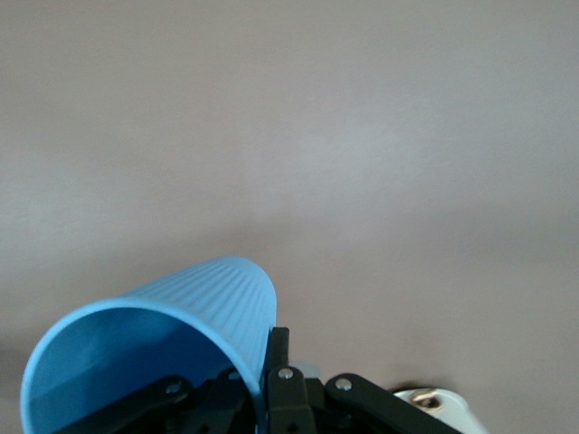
Need depth of the spot at pixel (x=410, y=347) from the camera. A rough figure will do. Spell it out.
Forty-six centimetres.
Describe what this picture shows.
A black robot gripper holds a light blue cup tilted on its side in front of a plain greyish-beige surface, with part of a white object at the bottom right.
For this image, determine the depth of the spot at pixel (x=175, y=346). A rough figure will do. Spell it out.
Eighteen centimetres.
Camera-to-spot at pixel (x=237, y=390) range? A rough figure will do. Spell it out.
Eleven centimetres.
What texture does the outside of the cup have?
Ridges running along its length
Quick one: depth of the spot at pixel (x=46, y=127)? A rough figure will do. Spell it out.
Forty-four centimetres.
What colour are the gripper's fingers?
The gripper's fingers are black.
